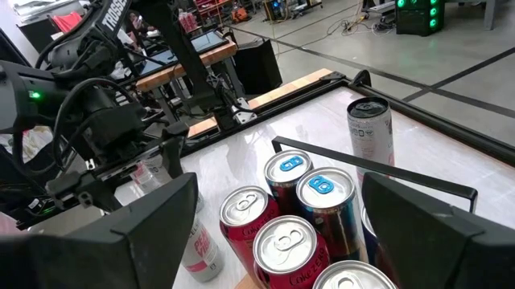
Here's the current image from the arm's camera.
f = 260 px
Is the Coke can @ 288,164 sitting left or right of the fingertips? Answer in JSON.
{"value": "right"}
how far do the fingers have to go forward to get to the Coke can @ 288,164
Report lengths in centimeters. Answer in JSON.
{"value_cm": 16}
